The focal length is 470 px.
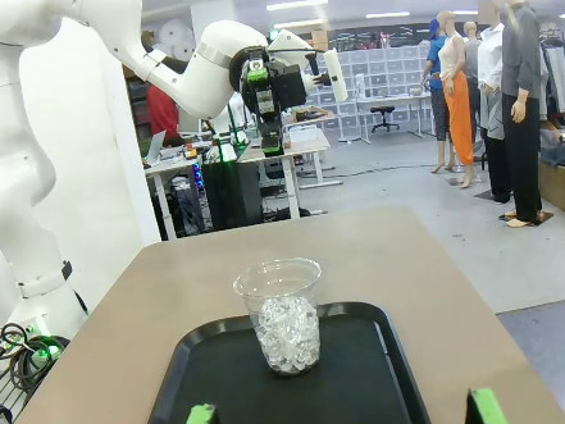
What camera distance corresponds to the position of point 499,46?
11.222ft

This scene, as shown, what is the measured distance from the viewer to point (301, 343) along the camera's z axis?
44.3 cm

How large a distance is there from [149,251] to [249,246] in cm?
25.5

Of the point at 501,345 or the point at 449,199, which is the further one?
the point at 449,199

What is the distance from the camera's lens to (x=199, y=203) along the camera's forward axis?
148.46 inches

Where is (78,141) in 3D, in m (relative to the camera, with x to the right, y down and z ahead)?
(-0.858, -0.312, 1.841)

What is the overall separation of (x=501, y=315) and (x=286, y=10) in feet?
15.651

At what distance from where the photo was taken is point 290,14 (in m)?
5.647

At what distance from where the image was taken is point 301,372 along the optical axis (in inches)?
17.95

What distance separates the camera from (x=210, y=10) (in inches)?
220.31

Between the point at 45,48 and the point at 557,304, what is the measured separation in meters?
2.735

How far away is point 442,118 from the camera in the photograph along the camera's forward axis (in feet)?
16.267

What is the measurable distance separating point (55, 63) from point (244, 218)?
1.833m

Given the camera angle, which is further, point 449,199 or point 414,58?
point 414,58

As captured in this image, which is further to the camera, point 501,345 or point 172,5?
point 172,5

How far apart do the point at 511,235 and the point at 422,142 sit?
2.973 metres

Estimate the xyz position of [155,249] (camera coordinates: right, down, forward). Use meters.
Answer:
(-0.278, 0.078, 0.996)

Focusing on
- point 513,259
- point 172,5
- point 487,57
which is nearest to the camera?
point 513,259

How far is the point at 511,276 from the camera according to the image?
8.288 ft

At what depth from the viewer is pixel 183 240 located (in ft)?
3.348

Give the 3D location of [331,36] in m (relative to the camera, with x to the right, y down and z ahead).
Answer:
(0.593, -2.223, 5.602)

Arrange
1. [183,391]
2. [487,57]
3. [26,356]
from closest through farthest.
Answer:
[183,391]
[26,356]
[487,57]

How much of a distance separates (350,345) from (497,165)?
12.454ft
